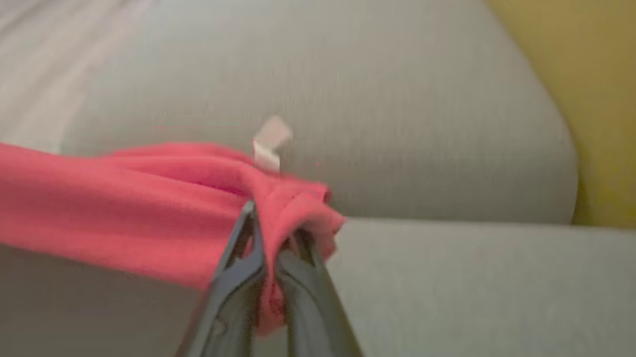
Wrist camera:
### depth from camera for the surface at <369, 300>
22.6 centimeters

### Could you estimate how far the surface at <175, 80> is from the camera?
41.8 centimeters

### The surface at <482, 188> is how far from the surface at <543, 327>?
17.5 centimeters

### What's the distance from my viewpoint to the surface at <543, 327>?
22.1 centimeters

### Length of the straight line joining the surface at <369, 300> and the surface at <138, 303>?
13.2 centimeters

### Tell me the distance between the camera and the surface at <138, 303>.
21.2 centimeters

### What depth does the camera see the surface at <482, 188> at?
37.8 centimeters

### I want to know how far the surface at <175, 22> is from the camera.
52.7 centimeters

